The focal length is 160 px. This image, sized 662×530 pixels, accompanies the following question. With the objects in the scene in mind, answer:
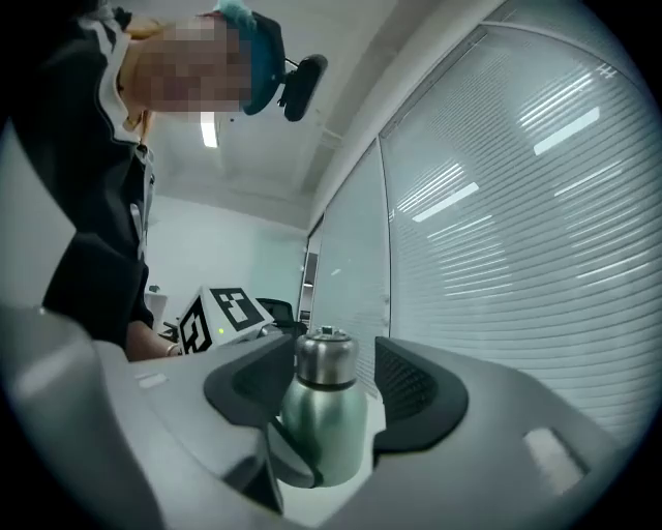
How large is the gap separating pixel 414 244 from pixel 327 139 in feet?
7.209

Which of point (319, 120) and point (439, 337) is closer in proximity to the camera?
point (439, 337)

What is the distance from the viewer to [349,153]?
1526 millimetres

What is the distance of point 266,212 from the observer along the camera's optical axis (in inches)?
103.84

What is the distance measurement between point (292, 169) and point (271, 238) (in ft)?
4.331

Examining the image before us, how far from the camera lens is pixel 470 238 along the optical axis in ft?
1.216

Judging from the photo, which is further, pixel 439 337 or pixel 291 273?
pixel 291 273

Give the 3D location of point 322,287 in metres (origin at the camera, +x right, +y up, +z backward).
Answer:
(-0.100, -0.244, -1.449)

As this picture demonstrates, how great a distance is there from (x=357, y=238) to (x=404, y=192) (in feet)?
1.388

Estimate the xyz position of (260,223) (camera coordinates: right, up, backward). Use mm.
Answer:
(-1265, 664, -2542)

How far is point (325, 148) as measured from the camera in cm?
217.2

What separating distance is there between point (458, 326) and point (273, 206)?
3025 mm

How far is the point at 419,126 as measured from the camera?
0.608 m

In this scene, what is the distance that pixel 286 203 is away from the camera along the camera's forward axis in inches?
111.72

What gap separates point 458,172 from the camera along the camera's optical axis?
1.363ft

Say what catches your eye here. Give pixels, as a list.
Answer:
- lid (325, 360)

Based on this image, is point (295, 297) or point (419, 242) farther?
point (295, 297)

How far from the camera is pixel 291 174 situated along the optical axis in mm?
2670
